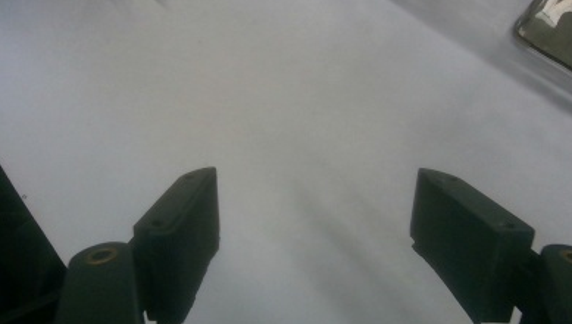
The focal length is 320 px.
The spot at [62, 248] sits 17 centimeters from the camera.
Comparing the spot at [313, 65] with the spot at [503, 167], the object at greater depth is the spot at [313, 65].
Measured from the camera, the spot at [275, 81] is 19 centimeters away.
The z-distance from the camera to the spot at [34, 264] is 19 centimeters.
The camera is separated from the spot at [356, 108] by 18 centimeters.
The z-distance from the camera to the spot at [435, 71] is 18 centimeters.
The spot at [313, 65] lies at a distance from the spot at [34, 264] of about 20 centimeters.
